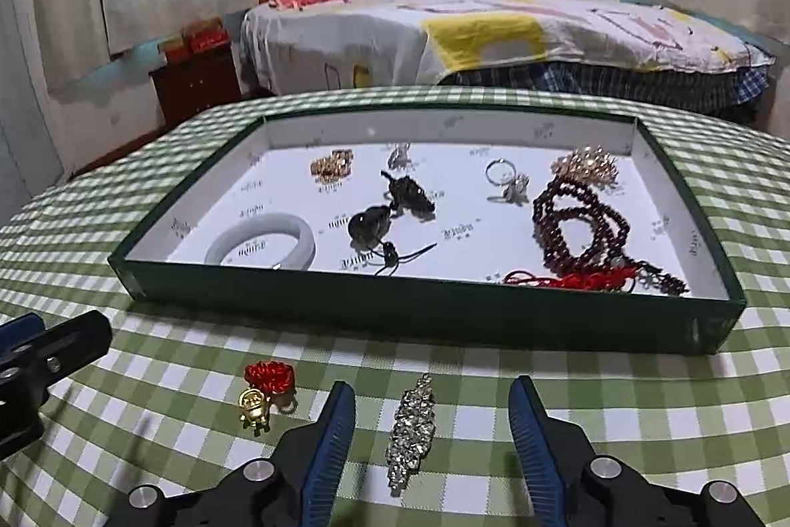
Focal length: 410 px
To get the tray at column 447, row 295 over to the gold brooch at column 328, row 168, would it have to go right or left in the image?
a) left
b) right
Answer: a) left
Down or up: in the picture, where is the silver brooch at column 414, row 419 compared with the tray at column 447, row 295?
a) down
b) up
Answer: a) down
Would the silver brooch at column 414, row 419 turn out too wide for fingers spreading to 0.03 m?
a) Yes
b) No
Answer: b) No
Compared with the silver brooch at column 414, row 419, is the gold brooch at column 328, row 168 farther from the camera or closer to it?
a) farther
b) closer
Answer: a) farther
